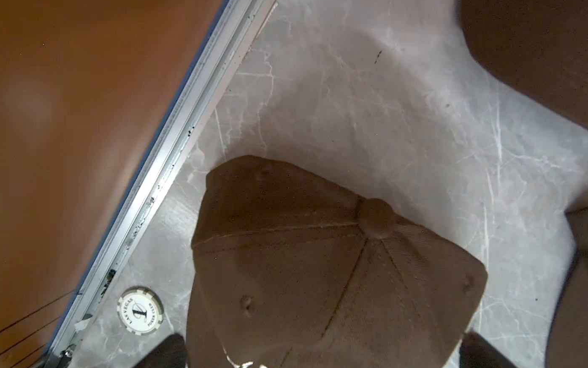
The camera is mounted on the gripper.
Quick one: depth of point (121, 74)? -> 19.1 cm.
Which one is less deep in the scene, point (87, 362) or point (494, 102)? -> Point (494, 102).
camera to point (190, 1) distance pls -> 20.3 cm.
